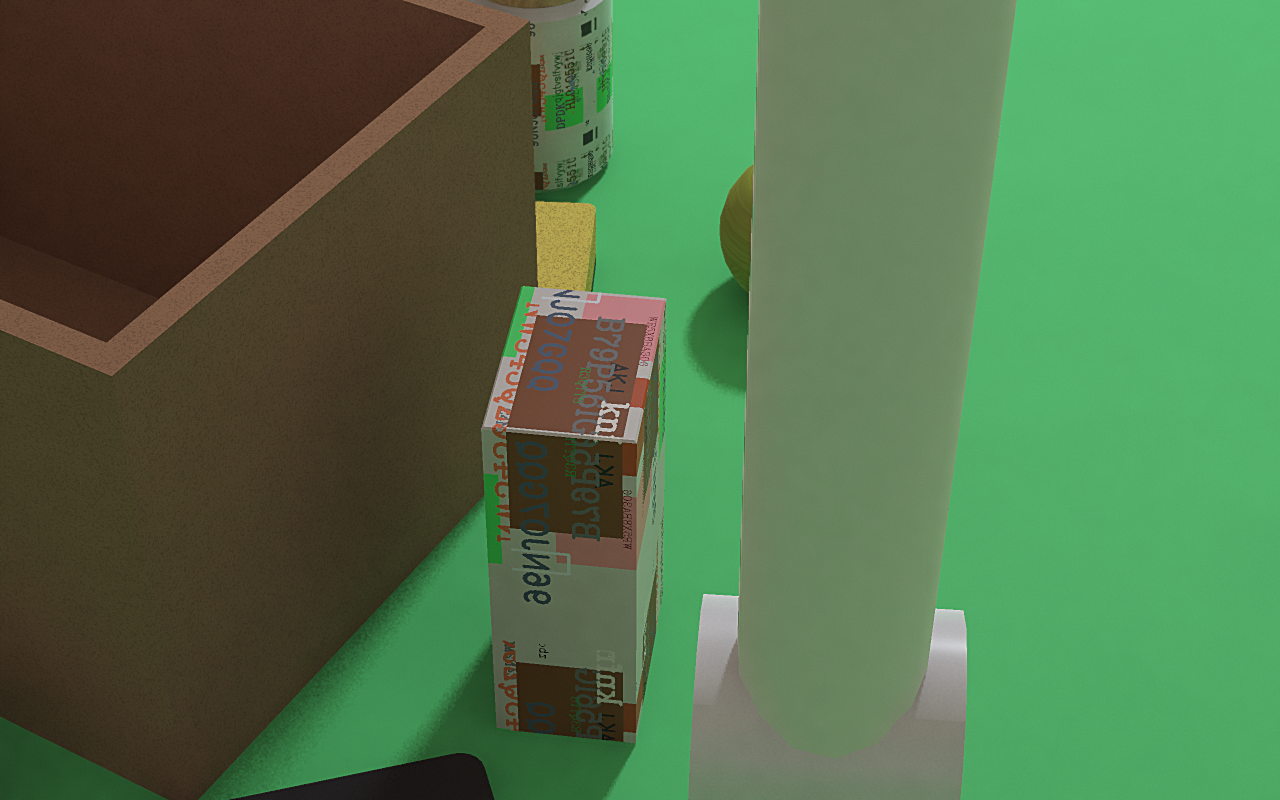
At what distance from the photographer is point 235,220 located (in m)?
1.13

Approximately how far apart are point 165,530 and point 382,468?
14.4 centimetres

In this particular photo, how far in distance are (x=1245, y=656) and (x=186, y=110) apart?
20.58 inches

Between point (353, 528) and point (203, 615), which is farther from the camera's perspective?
point (353, 528)

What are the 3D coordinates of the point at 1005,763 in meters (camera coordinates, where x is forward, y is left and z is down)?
(0.975, -0.146, 0.145)

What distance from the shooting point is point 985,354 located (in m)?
1.17

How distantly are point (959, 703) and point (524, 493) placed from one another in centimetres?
20.2

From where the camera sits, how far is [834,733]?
763 mm

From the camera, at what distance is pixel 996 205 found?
1.26m

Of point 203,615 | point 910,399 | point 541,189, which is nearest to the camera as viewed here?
point 910,399

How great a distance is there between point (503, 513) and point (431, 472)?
138 millimetres

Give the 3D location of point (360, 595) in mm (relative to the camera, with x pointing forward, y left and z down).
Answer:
(1022, 117, 82)

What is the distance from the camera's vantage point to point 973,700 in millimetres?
1001

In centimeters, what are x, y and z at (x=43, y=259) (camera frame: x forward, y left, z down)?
(122.2, 29.8, -7.0)

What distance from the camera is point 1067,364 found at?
45.91 inches

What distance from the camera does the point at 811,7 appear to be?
55.8cm

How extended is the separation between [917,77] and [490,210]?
463 mm

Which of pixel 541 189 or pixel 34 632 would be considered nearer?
pixel 34 632

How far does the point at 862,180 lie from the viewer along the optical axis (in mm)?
589

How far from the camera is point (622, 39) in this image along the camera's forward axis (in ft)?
4.55

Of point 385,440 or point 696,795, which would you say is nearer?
point 696,795

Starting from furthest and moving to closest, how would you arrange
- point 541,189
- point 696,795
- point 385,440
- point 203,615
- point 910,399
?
1. point 541,189
2. point 385,440
3. point 203,615
4. point 696,795
5. point 910,399

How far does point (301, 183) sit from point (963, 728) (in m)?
0.32
